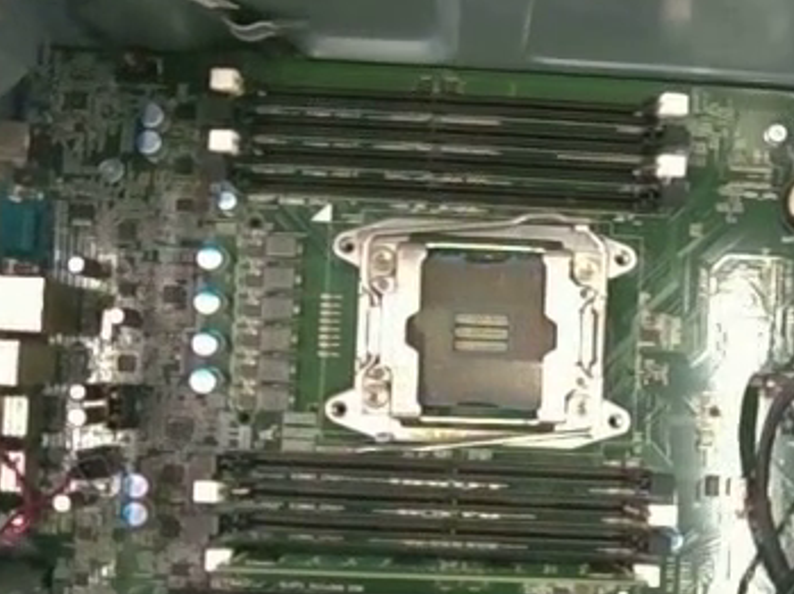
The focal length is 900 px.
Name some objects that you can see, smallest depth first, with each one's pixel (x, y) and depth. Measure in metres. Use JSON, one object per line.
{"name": "black RAM slot", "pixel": [235, 463], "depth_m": 0.297}
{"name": "black RAM slot", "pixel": [381, 520], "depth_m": 0.306}
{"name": "black RAM slot", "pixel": [280, 101], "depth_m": 0.307}
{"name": "black RAM slot", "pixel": [444, 497], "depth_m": 0.307}
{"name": "metal CPU socket", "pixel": [485, 331], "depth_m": 0.308}
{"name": "black RAM slot", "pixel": [640, 199], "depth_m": 0.308}
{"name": "black RAM slot", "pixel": [508, 146], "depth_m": 0.310}

